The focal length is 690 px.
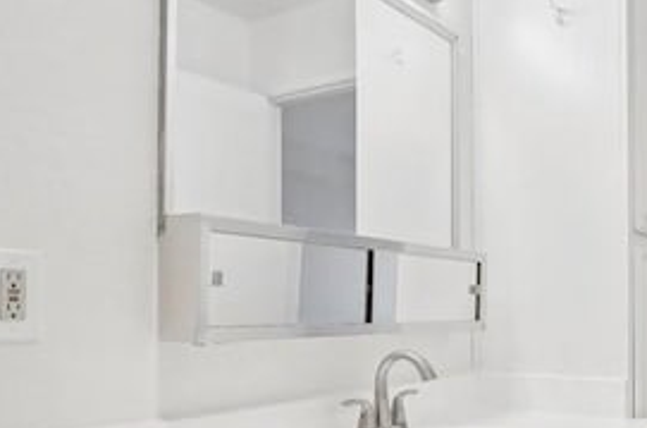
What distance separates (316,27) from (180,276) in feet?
2.16

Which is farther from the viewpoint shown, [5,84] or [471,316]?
[471,316]

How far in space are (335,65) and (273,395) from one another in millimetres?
728

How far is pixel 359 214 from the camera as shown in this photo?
160 centimetres

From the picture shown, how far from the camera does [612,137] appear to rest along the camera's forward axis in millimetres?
1781

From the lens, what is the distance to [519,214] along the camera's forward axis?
1.93 meters

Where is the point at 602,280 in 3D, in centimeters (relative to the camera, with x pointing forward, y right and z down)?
(174, 75, 17)

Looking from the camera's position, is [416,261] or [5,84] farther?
[416,261]

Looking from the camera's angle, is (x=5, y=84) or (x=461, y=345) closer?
(x=5, y=84)

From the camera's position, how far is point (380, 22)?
1.75 meters

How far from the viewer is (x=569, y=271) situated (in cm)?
182

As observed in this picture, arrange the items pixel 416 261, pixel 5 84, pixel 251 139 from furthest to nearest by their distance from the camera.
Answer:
pixel 416 261 → pixel 251 139 → pixel 5 84

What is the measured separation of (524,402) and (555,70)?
3.07 feet

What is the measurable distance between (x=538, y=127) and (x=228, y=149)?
97 centimetres

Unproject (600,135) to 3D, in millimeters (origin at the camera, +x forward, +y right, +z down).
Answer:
(1805, 746, -215)

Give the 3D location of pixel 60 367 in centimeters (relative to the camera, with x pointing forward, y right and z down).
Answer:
(109, -37, 23)

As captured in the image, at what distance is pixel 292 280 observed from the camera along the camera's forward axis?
1383 millimetres

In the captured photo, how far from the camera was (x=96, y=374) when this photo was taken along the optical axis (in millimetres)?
1125

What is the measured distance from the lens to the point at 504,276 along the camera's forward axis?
1.94 m

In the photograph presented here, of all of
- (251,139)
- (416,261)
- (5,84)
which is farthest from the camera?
(416,261)

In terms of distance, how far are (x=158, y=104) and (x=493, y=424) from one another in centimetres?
106

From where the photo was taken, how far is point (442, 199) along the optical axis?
189cm

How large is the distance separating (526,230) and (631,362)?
1.55 ft
